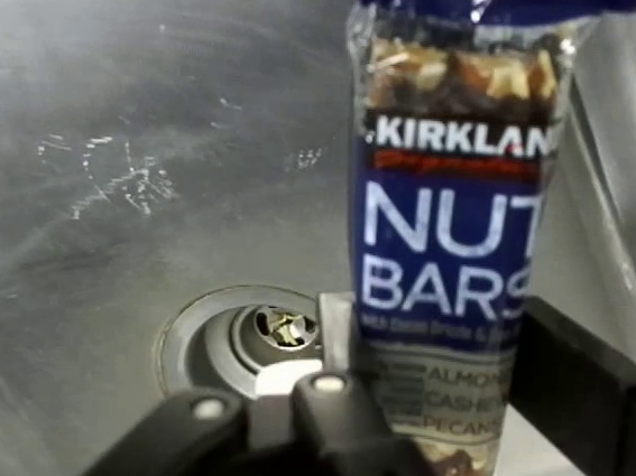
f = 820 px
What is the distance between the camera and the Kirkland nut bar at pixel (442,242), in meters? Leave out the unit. 0.136
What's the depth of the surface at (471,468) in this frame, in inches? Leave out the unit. 6.0
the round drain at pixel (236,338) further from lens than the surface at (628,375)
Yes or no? Yes
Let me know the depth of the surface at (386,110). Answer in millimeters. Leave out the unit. 129
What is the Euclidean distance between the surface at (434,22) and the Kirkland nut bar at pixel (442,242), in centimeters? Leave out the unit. 3.5
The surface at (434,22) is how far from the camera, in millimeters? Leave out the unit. 125
